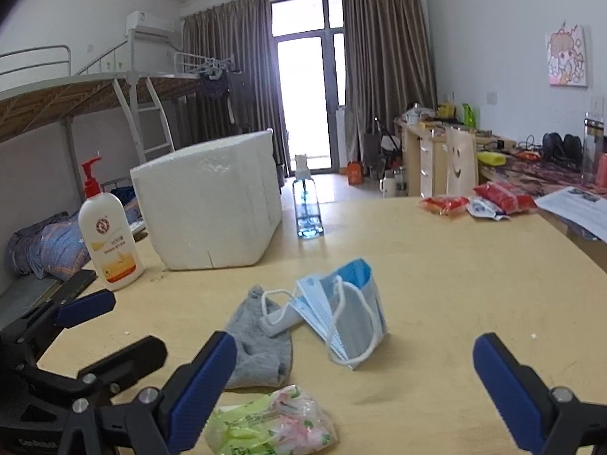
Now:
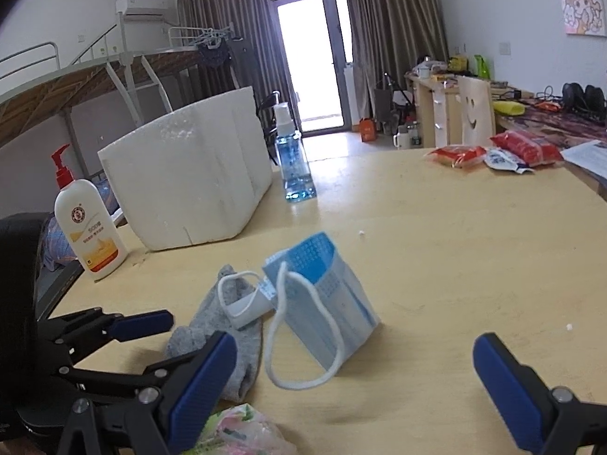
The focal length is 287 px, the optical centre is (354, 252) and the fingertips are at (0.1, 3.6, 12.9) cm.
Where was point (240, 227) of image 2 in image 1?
[259, 255]
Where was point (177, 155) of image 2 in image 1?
[212, 186]
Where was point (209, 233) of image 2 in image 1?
[230, 258]
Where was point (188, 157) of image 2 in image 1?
[222, 189]
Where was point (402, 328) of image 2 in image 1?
[405, 336]
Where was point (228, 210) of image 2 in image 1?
[251, 240]
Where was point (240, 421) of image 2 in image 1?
[290, 398]
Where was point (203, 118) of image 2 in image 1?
[239, 157]
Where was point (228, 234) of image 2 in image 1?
[249, 260]
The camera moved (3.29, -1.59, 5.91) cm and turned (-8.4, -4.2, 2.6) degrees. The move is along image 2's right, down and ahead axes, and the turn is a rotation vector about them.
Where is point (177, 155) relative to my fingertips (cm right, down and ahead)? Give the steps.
In image 1: (212, 186)
Lens distortion: too large to triangulate
Depth ~ 24.7 cm
Right of the camera ~ -18.7 cm
Down from the camera ~ -10.2 cm
Offset = (right, down, depth) - fingertips = (-18.7, -10.2, 24.7) - (0.1, 3.6, 12.9) = (-18.8, -13.8, 11.8) cm
Is that point where the fingertips would close? no
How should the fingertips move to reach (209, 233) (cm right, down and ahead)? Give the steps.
In image 1: (230, 258)
Lens distortion: too large to triangulate
Depth ~ 30.8 cm
Right of the camera ~ -17.2 cm
Down from the camera ~ -2.2 cm
Offset = (right, down, depth) - fingertips = (-17.2, -2.2, 30.8) - (0.1, 3.6, 12.9) = (-17.3, -5.8, 17.9) cm
Is that point where the fingertips would close? no
